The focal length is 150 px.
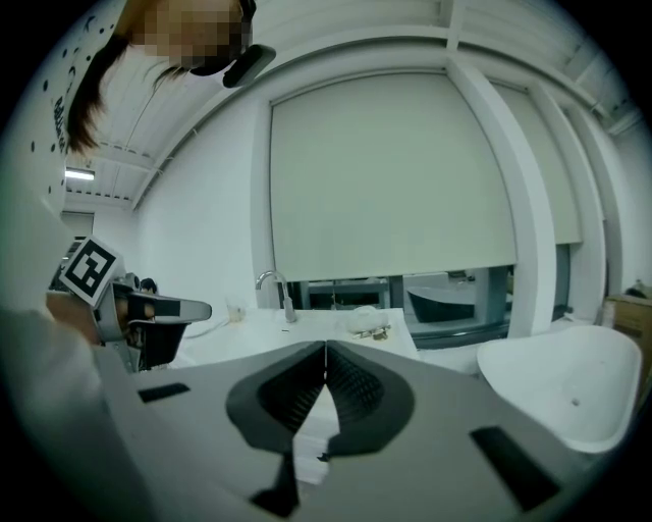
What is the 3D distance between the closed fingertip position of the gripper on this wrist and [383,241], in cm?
78.1

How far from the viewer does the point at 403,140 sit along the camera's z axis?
73.7 cm

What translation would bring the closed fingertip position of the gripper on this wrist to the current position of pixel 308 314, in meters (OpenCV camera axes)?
(-0.092, 0.209, 0.634)

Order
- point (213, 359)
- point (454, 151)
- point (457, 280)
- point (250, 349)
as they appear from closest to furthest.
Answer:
1. point (213, 359)
2. point (250, 349)
3. point (454, 151)
4. point (457, 280)

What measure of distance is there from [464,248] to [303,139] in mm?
1247

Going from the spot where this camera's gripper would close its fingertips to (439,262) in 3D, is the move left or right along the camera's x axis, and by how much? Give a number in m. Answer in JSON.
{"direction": "right", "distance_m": 0.605}

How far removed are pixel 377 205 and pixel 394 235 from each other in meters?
0.190

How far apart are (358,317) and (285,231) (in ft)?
2.308

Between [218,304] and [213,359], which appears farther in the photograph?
[218,304]

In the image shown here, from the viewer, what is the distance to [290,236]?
0.966 meters

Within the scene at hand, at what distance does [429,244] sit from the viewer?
2.408ft

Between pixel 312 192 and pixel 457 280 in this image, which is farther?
pixel 457 280

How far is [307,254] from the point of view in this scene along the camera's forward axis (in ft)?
3.076

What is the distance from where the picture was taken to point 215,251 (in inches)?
36.58

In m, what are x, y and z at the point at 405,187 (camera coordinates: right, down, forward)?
(0.435, -0.418, 0.755)

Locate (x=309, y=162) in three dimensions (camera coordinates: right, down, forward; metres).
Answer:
(-0.125, -0.661, 0.915)

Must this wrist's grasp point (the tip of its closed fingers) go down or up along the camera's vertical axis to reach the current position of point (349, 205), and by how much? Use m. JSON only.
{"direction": "up", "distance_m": 0.379}

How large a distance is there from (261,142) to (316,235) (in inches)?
33.06

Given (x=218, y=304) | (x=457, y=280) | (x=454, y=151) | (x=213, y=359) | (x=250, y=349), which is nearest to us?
(x=213, y=359)

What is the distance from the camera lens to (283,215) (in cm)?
97.7

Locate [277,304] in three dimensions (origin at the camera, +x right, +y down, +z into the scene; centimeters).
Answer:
(-35.3, 29.7, 103.1)

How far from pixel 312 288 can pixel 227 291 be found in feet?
2.748

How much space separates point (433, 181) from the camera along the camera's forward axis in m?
0.708

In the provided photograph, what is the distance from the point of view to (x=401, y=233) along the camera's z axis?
0.775m

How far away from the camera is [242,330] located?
0.662 metres

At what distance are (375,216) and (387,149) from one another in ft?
1.441

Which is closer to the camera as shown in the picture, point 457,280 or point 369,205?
point 369,205
